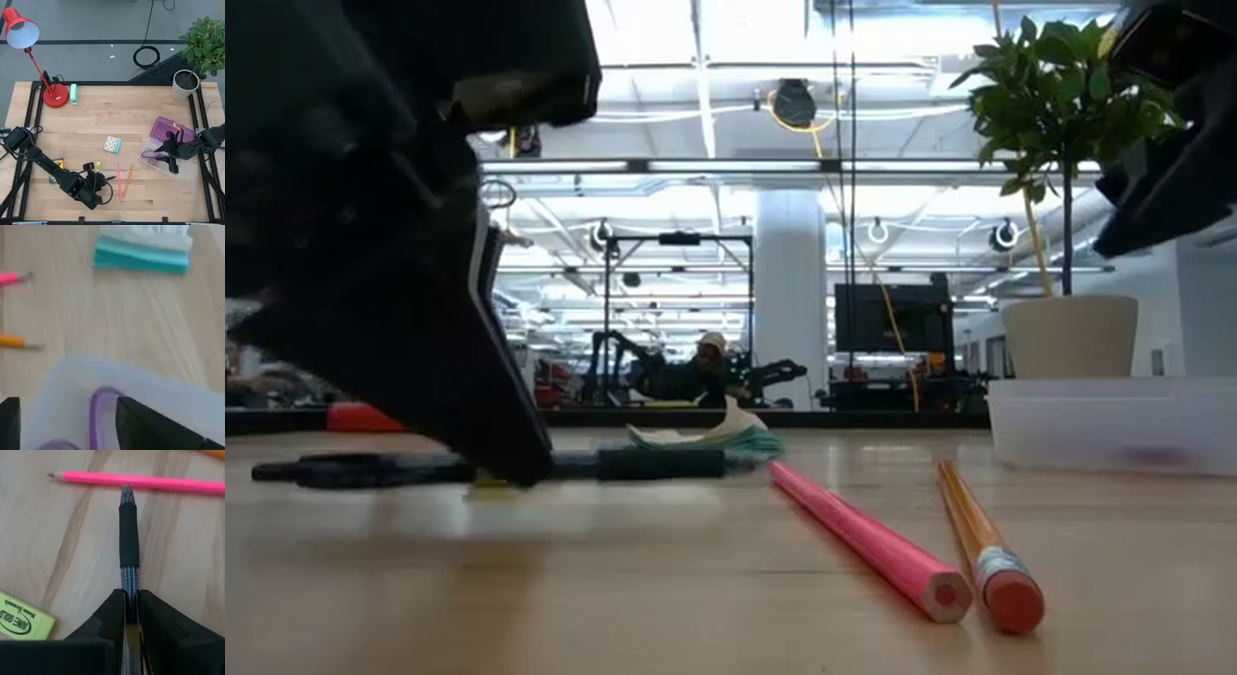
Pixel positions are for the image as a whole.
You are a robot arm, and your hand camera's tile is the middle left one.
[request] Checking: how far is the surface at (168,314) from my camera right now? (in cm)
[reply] 27.1 cm
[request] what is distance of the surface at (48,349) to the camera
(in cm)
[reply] 24.6 cm
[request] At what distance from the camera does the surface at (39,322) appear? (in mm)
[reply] 259 mm
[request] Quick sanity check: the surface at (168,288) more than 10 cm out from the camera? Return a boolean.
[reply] True
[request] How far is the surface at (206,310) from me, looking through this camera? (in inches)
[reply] 10.8 in
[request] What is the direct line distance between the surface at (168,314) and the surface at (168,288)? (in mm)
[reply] 26 mm
